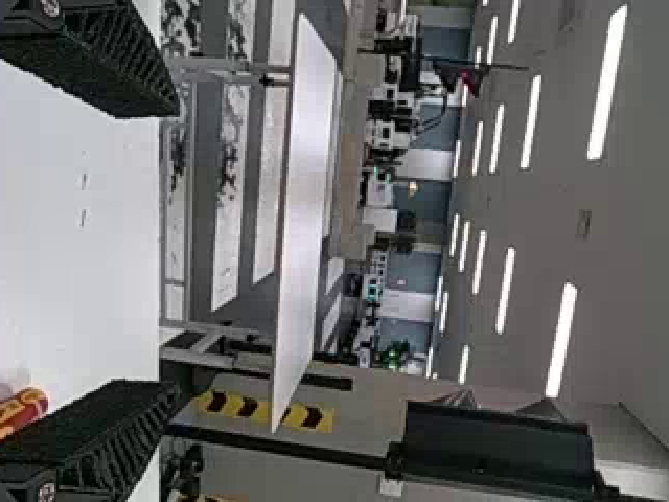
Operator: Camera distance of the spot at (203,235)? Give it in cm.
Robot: The depth is 250.2 cm.
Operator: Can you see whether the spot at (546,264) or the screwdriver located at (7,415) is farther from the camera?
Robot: The spot at (546,264) is further away.
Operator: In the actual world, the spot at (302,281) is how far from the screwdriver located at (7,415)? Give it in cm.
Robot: Straight line: 119.2 cm.
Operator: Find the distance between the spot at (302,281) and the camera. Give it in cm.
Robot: Maybe 154.3 cm.
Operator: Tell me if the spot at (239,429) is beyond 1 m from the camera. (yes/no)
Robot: yes
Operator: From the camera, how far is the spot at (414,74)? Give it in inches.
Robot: I'd say 384.2 in.
